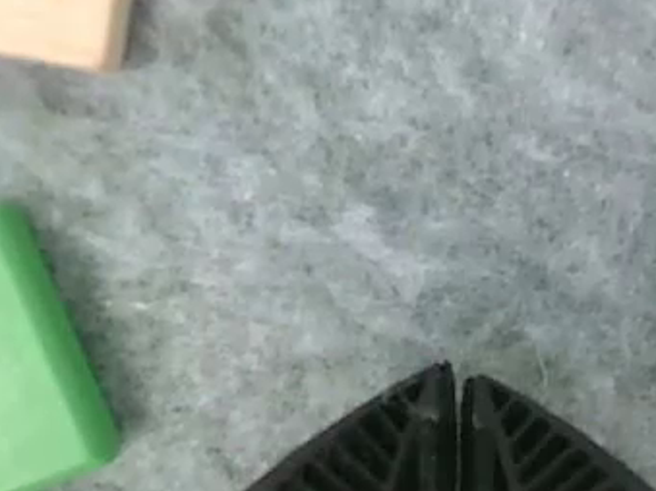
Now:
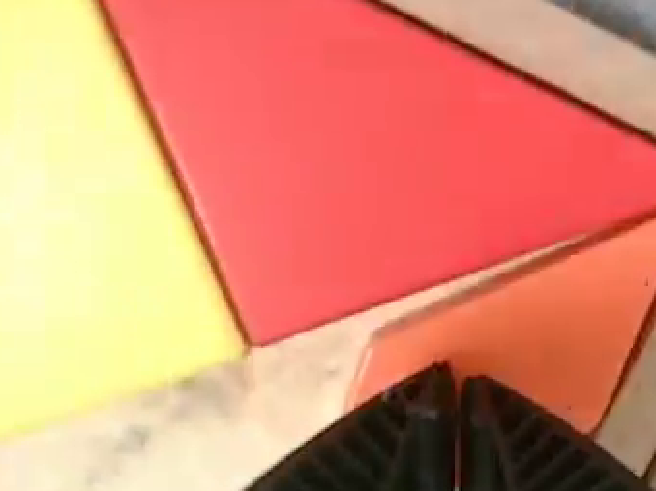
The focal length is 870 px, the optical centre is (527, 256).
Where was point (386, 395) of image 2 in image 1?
on the gripper
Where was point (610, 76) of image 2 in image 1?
out of view
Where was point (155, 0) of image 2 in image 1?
out of view
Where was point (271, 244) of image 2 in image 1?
out of view
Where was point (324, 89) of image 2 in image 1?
out of view
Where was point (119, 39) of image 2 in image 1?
out of view
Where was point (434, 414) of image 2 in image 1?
on the gripper
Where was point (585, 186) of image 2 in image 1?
out of view
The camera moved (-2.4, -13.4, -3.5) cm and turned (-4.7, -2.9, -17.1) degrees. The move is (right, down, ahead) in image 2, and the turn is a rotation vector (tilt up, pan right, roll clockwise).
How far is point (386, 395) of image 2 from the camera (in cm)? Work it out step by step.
Match in image 1: it moves with the camera, so can't triangulate
Depth ≈ 11.3 cm
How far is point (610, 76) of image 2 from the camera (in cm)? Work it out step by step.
Match in image 1: out of view, so can't triangulate
Depth ≈ 11.8 cm
